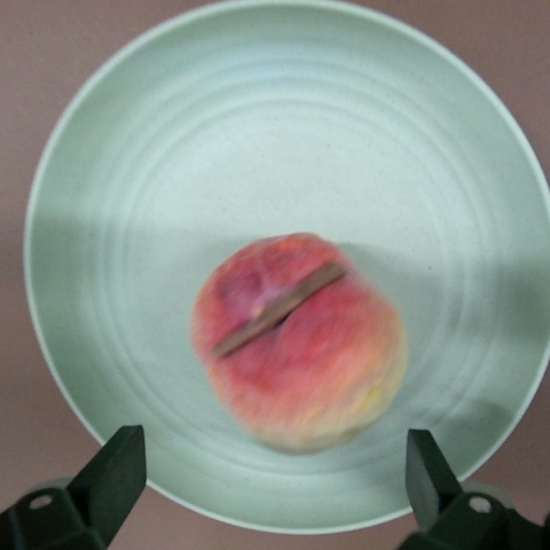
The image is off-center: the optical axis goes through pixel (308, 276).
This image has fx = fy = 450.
[request] How would the fingertips need to move, in m along the camera axes x right, y down, z forward, to reach the peach? Give x, y, z.
[reply] (0.013, -0.022, 0.000)
